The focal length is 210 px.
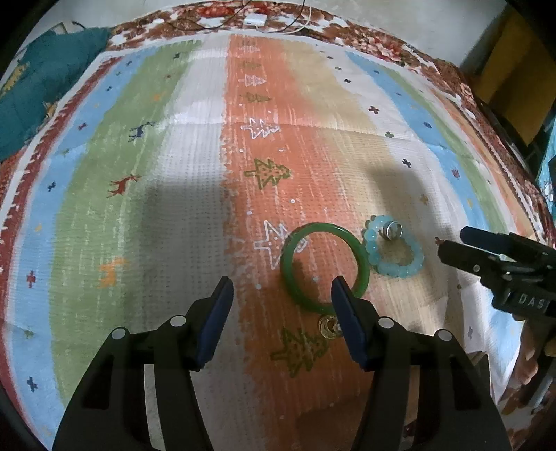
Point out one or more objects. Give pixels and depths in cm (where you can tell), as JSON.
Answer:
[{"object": "green bangle", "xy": [325, 265]}, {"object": "teal cushion", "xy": [38, 90]}, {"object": "small gold ring", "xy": [328, 326]}, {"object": "striped cloth", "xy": [181, 180], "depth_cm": 17.2}, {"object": "silver ring", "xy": [391, 229]}, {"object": "light blue bead bracelet", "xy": [394, 251]}]

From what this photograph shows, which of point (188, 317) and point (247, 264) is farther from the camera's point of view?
point (247, 264)

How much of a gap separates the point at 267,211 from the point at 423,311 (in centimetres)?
17.5

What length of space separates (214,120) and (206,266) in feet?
0.544

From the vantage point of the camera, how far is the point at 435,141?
30.3cm

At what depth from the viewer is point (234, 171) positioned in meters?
0.187

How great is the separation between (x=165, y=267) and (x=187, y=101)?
0.704 feet

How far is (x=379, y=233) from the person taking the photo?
0.188 meters

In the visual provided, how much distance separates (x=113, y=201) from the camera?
15.0 centimetres

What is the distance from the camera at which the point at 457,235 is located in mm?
211

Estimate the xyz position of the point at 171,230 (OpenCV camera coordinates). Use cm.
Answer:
(-8.6, 0.1, 15.1)

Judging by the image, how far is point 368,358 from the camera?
62 mm

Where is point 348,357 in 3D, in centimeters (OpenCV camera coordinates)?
(5.0, 9.7, 13.6)

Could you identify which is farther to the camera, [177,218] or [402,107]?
[402,107]

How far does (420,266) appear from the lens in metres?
0.181

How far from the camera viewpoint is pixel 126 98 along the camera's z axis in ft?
0.709

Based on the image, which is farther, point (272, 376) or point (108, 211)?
point (108, 211)

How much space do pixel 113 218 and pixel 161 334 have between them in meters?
0.137
